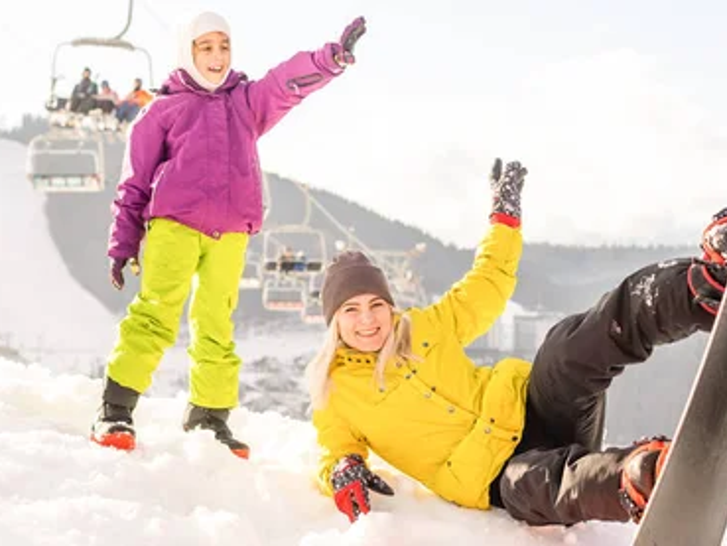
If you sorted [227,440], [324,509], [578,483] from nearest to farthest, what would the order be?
[578,483]
[324,509]
[227,440]

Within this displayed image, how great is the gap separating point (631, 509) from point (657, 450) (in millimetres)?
138

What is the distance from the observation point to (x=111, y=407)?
3.12 m

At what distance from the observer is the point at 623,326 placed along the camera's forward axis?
7.89ft

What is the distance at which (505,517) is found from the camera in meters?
2.66

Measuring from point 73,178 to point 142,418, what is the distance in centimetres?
591

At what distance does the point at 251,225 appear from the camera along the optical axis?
3451 millimetres

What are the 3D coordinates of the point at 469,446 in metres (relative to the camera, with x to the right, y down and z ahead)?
(0.27, 0.44, 2.71)

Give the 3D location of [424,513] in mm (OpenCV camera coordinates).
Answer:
(150, 592, 2639)

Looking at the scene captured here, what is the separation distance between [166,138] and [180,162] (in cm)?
14

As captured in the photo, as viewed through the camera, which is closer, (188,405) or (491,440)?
(491,440)

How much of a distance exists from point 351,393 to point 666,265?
95cm

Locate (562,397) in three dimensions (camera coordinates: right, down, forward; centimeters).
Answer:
(49, 31, 265)

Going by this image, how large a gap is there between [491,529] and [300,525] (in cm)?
46

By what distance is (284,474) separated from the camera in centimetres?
294

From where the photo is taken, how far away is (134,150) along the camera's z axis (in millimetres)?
3377

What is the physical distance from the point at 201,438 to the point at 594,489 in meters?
1.29

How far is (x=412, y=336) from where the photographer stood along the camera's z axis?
9.39ft

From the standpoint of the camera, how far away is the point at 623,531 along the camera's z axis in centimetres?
268

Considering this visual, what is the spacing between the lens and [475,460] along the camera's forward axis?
8.83 feet

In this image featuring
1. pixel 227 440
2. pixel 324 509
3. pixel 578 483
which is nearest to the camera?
pixel 578 483

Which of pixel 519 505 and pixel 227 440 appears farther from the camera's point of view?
pixel 227 440
